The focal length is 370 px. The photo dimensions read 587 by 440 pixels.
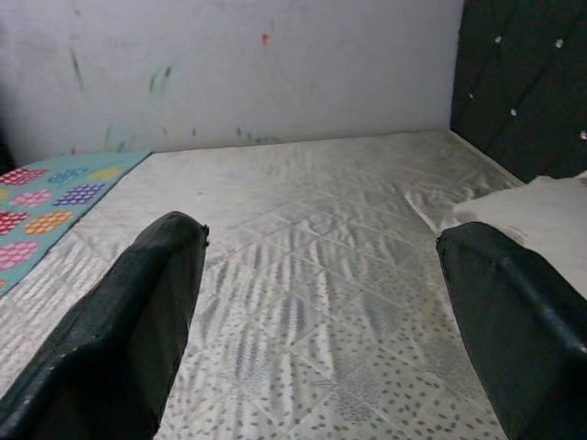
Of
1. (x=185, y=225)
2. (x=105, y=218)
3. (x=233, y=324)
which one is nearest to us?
(x=185, y=225)

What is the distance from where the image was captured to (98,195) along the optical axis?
120.7 centimetres

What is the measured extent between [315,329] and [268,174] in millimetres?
708

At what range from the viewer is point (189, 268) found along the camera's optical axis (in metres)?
0.087

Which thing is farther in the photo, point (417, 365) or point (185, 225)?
point (417, 365)

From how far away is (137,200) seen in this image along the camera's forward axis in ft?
3.788

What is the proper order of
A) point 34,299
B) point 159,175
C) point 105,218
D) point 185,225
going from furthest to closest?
point 159,175, point 105,218, point 34,299, point 185,225

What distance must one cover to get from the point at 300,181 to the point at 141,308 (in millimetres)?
1120

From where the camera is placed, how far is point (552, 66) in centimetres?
88.2

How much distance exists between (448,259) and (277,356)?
53.0 centimetres

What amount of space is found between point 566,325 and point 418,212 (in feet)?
3.045

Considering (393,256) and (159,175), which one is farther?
(159,175)

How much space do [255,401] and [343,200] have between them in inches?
24.69

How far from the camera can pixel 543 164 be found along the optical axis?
93.8 cm

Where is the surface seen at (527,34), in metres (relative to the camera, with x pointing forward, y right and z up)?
(0.961, 0.601, 0.469)

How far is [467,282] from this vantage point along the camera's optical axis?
8.9 cm

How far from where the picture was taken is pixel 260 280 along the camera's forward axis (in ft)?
2.469

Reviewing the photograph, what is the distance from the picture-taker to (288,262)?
802mm

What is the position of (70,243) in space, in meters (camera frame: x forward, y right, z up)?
(0.961, -0.572, -0.067)

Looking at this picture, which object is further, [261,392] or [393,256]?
[393,256]

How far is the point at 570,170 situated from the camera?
852mm

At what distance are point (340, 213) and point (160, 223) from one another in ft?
2.958

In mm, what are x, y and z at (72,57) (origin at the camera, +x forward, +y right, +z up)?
(1427, -839, 610)
